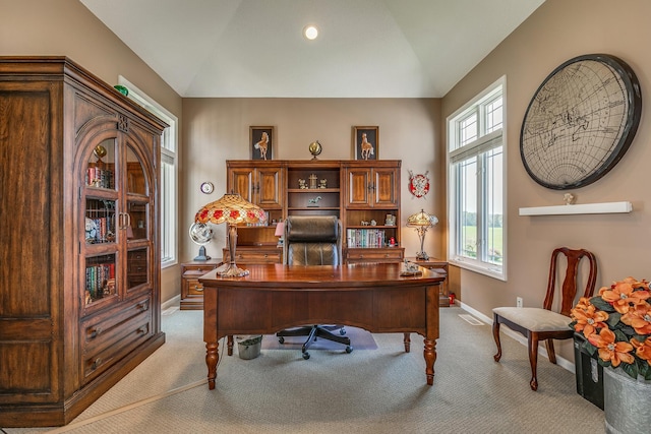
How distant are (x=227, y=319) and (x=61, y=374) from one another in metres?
0.95

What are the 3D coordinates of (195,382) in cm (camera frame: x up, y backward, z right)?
(-120, -225, -94)

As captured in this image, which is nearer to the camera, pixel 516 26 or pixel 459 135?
pixel 516 26

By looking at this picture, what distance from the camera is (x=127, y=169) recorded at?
2490 mm

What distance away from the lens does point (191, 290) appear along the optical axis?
4.07 m

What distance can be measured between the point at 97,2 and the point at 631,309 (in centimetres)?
433

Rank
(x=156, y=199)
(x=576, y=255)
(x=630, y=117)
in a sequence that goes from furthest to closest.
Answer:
(x=156, y=199), (x=576, y=255), (x=630, y=117)

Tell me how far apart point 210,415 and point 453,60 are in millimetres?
4421

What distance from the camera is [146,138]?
9.04 feet

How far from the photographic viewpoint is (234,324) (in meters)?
2.10

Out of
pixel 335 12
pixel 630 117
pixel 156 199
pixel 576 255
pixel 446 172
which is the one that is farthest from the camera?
pixel 446 172

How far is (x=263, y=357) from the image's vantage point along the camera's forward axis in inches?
104

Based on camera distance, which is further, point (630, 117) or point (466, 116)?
point (466, 116)

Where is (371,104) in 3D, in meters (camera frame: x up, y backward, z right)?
(1.72, -4.75, 0.71)

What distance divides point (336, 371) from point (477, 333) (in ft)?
5.53

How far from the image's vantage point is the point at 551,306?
255 centimetres

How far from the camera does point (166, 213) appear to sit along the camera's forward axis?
14.5 feet

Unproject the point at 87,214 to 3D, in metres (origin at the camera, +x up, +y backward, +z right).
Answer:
(0.01, -2.09, -1.59)

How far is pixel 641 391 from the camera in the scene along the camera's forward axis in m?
1.46

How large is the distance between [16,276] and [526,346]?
3.90 metres

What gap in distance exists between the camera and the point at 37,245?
1.83m

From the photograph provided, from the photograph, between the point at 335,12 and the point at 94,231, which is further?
the point at 335,12

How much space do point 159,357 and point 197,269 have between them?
4.97 feet
